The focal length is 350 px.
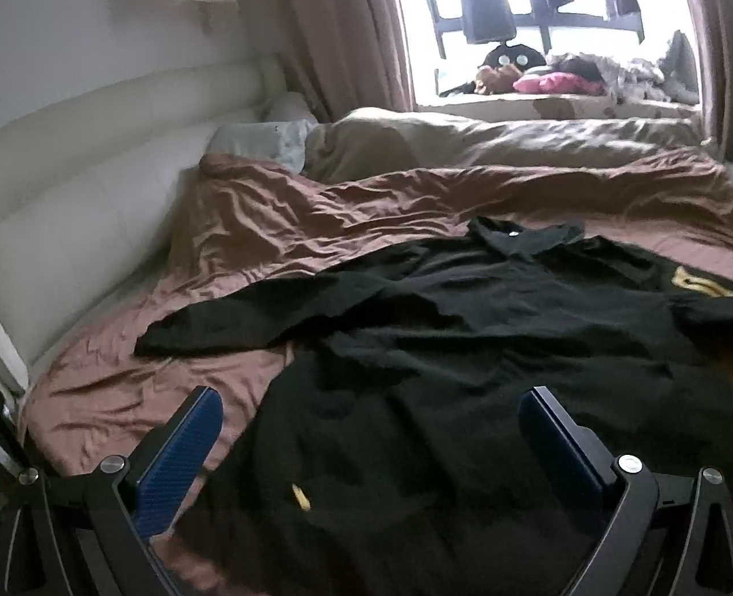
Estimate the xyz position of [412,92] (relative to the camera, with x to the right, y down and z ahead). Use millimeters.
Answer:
(204, -902, 1373)

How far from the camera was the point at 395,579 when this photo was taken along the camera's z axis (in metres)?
0.20

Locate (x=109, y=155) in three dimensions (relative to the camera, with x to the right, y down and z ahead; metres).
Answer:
(-0.761, -0.412, 0.788)

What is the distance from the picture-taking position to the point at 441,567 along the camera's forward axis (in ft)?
0.68

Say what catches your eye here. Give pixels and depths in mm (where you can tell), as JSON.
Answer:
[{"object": "large black long-sleeved shirt", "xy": [489, 347], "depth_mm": 414}, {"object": "beige duvet", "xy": [489, 135]}, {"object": "bright window", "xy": [579, 42]}, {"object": "white padded headboard", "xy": [87, 198], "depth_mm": 723}, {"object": "brown bedsheet", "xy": [271, 220]}, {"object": "small yellow tag", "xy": [300, 497], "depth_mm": 288}]

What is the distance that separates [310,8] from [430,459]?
1756mm

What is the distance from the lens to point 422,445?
315 millimetres

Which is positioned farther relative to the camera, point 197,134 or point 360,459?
point 197,134

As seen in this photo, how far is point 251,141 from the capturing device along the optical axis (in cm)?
115.3

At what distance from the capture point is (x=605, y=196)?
693mm

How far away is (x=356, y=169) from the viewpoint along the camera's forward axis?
3.718 ft

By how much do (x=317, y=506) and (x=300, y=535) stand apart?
0.04 m

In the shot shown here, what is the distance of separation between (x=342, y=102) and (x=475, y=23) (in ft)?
2.73

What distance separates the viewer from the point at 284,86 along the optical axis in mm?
1488

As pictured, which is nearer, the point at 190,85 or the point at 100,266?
the point at 100,266

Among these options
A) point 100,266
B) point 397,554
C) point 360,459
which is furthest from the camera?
point 100,266

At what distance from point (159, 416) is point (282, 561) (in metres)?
0.29

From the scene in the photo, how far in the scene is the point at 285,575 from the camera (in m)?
0.22
